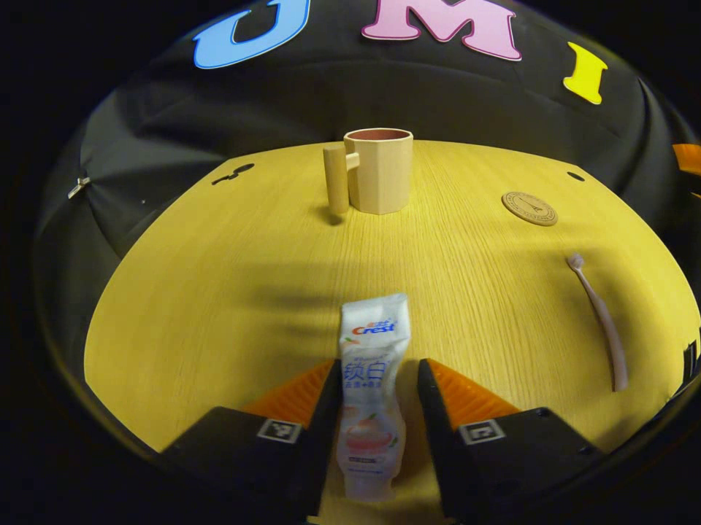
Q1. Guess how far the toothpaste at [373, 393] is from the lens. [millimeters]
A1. 106 millimeters

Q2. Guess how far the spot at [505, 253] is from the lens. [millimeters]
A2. 202 millimeters

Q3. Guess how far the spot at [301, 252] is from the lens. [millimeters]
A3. 236 millimeters

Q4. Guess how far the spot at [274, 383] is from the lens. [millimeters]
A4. 141 millimeters

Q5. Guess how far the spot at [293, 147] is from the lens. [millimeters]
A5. 541 millimeters

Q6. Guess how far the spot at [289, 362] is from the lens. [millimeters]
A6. 152 millimeters

